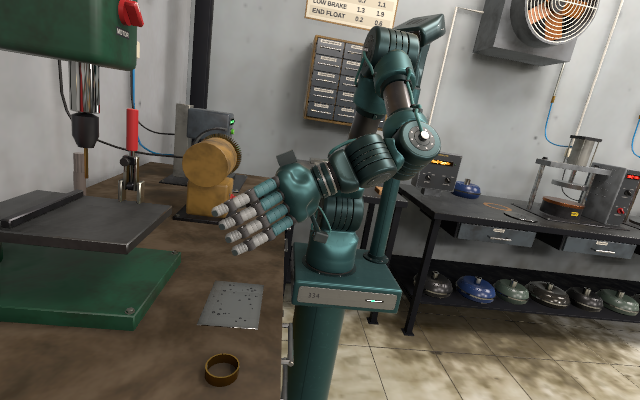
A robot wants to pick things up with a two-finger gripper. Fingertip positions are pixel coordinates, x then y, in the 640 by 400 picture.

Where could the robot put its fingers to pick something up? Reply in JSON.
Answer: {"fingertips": [[217, 397], [224, 370]]}

